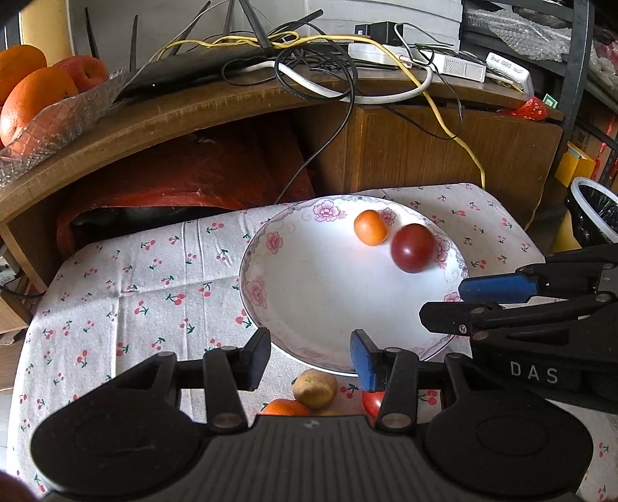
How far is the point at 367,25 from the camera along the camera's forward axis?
35.2cm

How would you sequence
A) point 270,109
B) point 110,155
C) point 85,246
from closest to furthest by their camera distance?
point 110,155 → point 270,109 → point 85,246

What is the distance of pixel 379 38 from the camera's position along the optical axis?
335 mm

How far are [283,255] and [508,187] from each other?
0.40 m

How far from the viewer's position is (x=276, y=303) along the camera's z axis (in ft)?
0.72

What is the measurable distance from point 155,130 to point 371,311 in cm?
22.6

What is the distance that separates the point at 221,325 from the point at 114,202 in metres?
0.20

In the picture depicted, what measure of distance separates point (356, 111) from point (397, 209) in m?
0.11

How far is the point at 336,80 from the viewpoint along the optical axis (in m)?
0.22

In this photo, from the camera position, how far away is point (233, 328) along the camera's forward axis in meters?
0.22

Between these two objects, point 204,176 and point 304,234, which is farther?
point 204,176

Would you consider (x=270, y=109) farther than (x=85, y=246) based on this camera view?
No

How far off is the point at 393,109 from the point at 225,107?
6.65 inches

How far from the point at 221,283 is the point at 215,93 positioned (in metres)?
0.17

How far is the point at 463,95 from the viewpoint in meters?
0.27

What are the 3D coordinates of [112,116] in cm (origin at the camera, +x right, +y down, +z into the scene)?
(-20.2, -15.4, 21.2)

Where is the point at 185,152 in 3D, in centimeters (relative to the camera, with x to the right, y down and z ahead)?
(-15.3, -14.1, 31.0)

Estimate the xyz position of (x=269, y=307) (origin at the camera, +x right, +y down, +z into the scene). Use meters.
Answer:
(-0.031, 0.030, 0.212)

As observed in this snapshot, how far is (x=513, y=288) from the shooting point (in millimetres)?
136

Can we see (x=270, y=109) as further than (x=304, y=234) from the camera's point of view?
No

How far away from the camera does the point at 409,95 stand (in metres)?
0.23

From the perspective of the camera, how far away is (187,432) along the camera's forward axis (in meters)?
0.05

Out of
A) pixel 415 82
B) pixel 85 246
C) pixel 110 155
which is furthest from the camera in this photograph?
pixel 85 246
